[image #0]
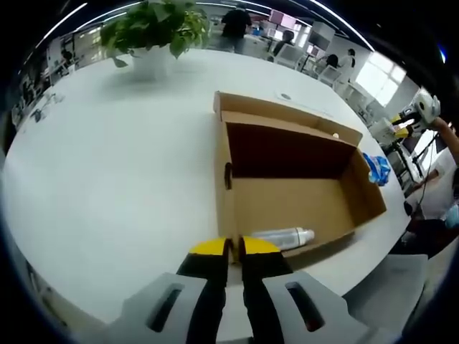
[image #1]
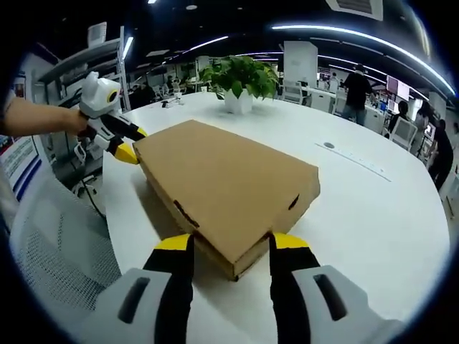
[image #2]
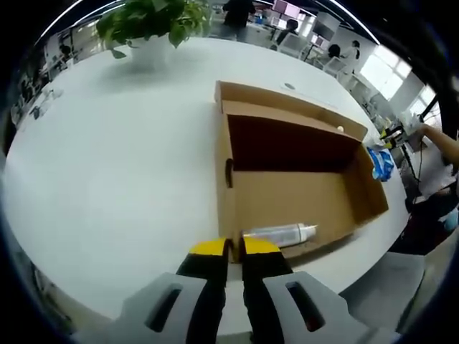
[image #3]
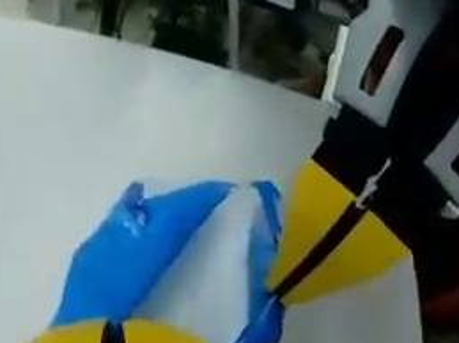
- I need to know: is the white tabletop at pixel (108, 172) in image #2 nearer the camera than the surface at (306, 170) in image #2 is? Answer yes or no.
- yes
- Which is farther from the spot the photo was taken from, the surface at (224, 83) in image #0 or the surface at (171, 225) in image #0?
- the surface at (224, 83) in image #0
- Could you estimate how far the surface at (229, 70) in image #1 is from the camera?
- 53.6 centimetres
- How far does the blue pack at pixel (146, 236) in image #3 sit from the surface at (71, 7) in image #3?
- 208.6 centimetres
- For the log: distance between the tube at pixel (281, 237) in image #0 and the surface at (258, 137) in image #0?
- 13.6 centimetres
